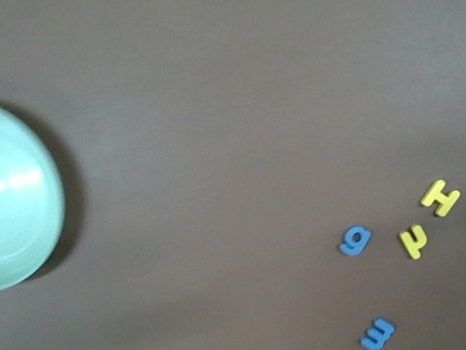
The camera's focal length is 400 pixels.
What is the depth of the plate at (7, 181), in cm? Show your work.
Real size: about 17.8 cm
Edges: (9, 113), (9, 286)
Size in pixels = 286 - 113 = 173 px
Depth = focal length * real size / size in pixels = 400 * 17.8 / 173 = 41.2 cm
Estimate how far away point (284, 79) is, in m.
0.40
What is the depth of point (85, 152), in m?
0.41
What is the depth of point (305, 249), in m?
0.44
